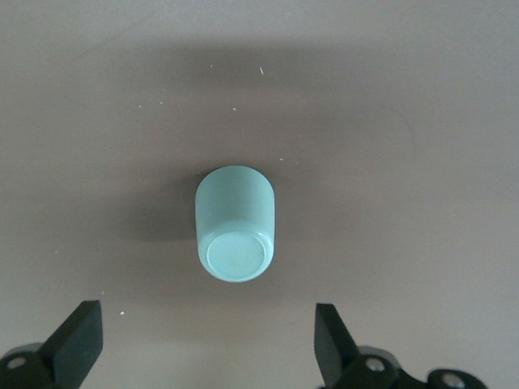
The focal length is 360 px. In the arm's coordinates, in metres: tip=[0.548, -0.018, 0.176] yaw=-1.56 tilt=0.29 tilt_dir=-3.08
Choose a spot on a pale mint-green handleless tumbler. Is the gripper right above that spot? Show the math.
Pale mint-green handleless tumbler: at (234, 223)
Where the gripper would land: (218, 170)
Error right in the image ≈ 0.012 m
Error up in the image ≈ -0.012 m
Image right, in the arm's axes = (cos(yaw), sin(yaw)) = (cos(-1.56), sin(-1.56)) = (0.011, -1.000)
Image up, in the arm's axes = (-sin(yaw), cos(yaw)) = (1.000, 0.011)
Move = error right × image right + error up × image up = 0.012 × (0.011, -1.000) + (-0.012) × (1.000, 0.011) = (-0.012, -0.012) m
Target = tip + move = (0.548, -0.018) + (-0.012, -0.012) = (0.536, -0.030) m
Length of the move = √((-0.012)² + (-0.012)²) = 0.017 m
Lined up (within 0.02 m)? 0.017 < 0.02, so yes
